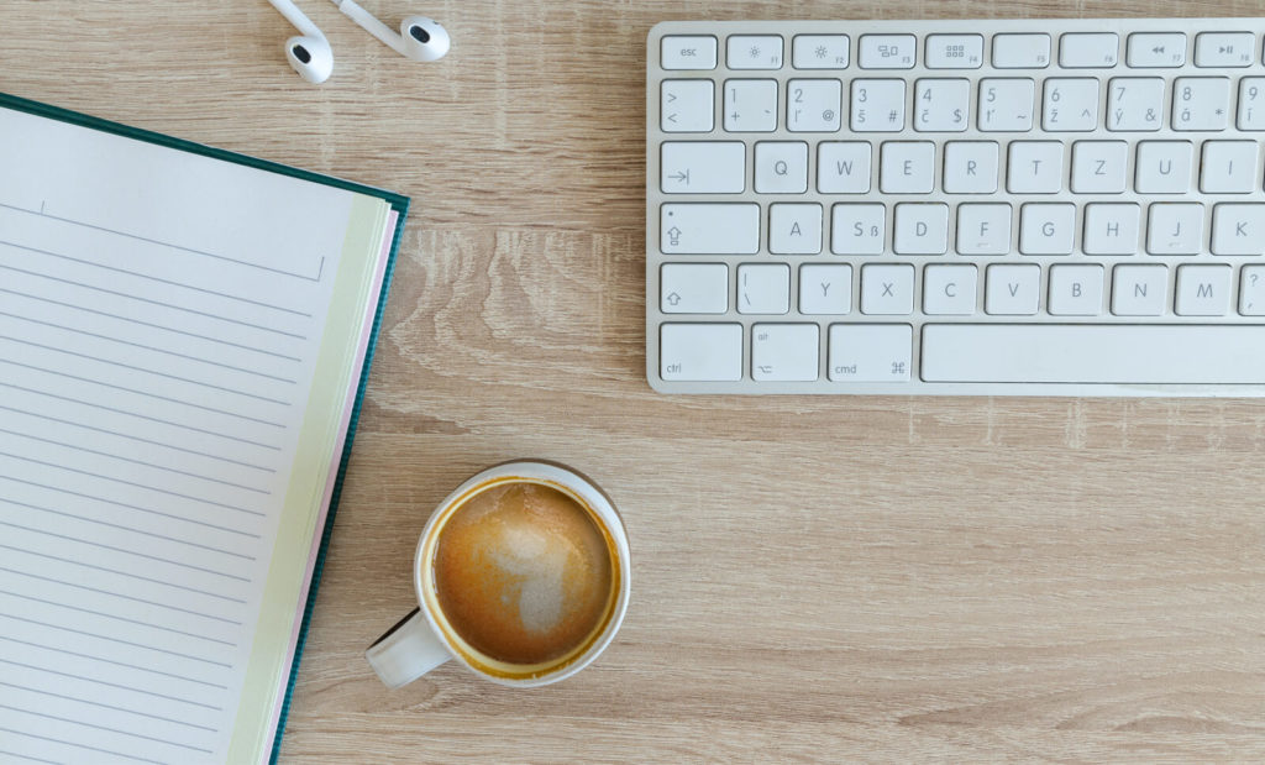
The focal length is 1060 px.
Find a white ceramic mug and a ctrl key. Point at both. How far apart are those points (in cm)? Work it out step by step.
White ceramic mug: pixel (435, 628), depth ≈ 30.5 cm
Ctrl key: pixel (701, 352), depth ≈ 31.7 cm
Difference across the image ≈ 11.1 cm
Depth difference = 31.7 - 30.5 = 1.2 cm
Straight-line distance = √(difference across the image² + depth difference²) = √(11.1² + 1.2²) = 11.2 cm
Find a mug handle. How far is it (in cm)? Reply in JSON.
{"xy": [407, 651], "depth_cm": 30.8}
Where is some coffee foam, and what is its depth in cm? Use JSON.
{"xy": [523, 572], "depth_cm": 31.8}
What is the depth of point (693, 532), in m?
0.34
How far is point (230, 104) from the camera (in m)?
0.33
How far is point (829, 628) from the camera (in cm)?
33.6
